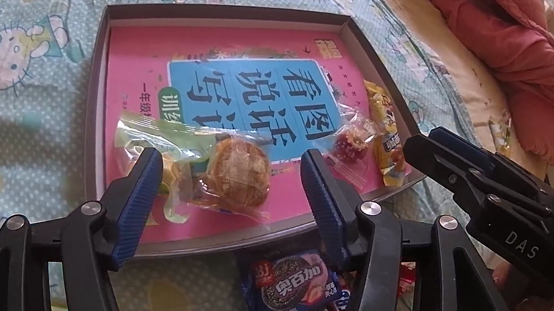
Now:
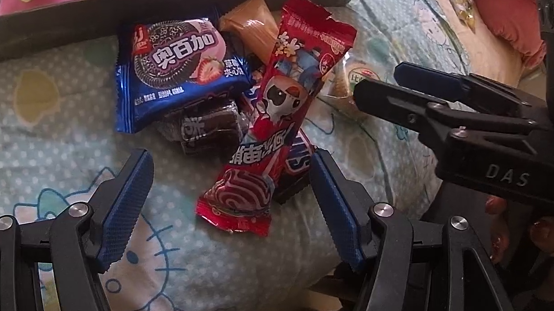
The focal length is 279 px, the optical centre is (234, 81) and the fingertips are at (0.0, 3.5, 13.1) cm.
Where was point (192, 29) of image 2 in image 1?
[305, 263]
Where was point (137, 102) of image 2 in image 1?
out of view
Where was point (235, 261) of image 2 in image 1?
out of view
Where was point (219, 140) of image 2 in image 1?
out of view
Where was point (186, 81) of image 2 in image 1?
[299, 303]
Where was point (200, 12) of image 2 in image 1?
[310, 244]
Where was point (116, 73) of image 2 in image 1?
[243, 294]
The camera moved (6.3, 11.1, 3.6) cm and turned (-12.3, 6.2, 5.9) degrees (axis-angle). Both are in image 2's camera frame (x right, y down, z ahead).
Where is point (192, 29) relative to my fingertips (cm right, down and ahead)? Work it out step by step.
In image 1: (305, 263)
Lens distortion: too large to triangulate
Depth by eye ~ 14.7 cm
Right of the camera = (x - centre x) * depth / focal length = (192 - 234) * 14.7 / 279 = -2.2 cm
Down from the camera = (y - centre y) * depth / focal length = (29 - 81) * 14.7 / 279 = -2.7 cm
Offset = (right, down, depth) - fingertips = (-2.2, -2.7, 14.7) - (0.0, 3.5, 13.1) = (-2.2, -6.2, 1.6) cm
If I closed now, would that point be between the fingertips? no
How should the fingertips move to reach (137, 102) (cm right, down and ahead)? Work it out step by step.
In image 1: out of view, so can't triangulate
Depth by eye ~ 12.6 cm
Right of the camera ~ -4.6 cm
Down from the camera ~ 1.0 cm
Offset = (right, down, depth) - fingertips = (-4.6, 1.0, 12.6) - (0.0, 3.5, 13.1) = (-4.6, -2.5, -0.5) cm
If I closed now, would that point be between the fingertips? no
